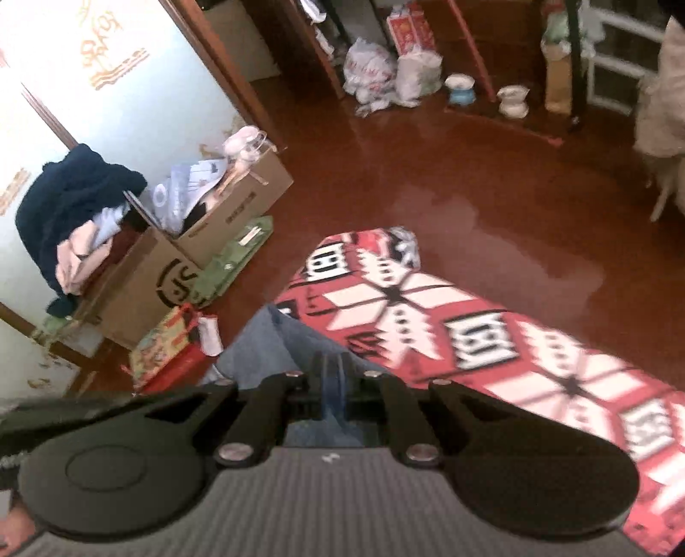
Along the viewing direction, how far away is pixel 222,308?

about 99.2 centimeters

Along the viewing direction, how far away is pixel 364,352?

about 17.8 centimeters

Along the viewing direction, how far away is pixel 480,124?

about 102.4 centimeters

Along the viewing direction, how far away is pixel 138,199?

about 90.8 centimeters

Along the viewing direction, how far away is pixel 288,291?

about 22.5 centimeters

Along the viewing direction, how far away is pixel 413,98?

about 125.0 centimeters

